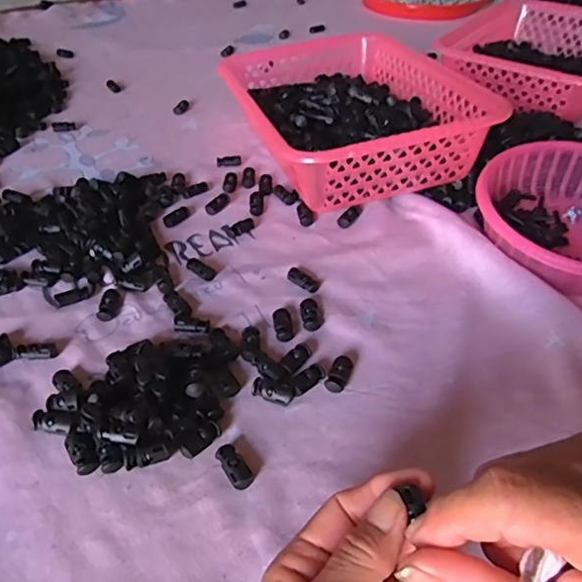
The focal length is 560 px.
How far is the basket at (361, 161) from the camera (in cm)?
61.2
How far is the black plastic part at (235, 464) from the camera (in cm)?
34.0
